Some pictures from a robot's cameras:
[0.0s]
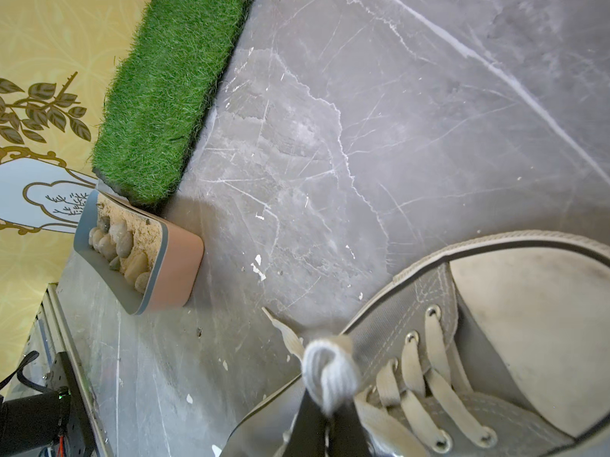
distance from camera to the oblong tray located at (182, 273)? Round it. 28 cm.
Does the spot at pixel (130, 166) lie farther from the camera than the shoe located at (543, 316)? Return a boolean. True
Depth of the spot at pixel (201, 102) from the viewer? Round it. 35 cm.
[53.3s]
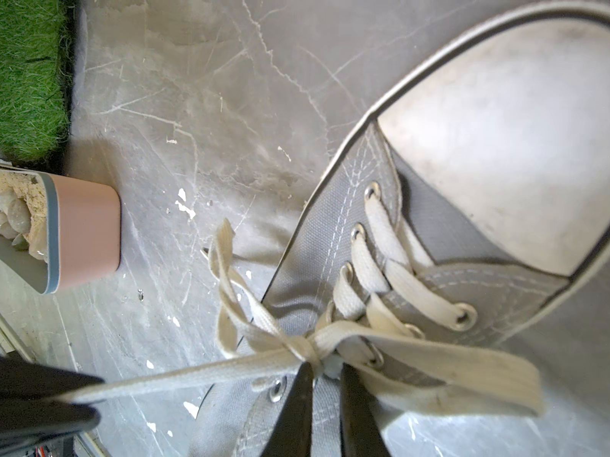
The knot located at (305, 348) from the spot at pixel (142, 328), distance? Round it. 22 cm.
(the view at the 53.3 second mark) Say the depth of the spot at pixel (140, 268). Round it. 24 cm.
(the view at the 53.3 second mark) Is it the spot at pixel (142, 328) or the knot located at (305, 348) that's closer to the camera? The knot located at (305, 348).
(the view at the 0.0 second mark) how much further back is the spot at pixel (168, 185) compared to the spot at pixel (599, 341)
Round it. 28 cm.
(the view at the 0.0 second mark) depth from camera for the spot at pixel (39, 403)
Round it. 39 cm.
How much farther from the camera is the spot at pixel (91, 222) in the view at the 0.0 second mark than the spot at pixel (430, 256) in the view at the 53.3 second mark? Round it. 35 cm.
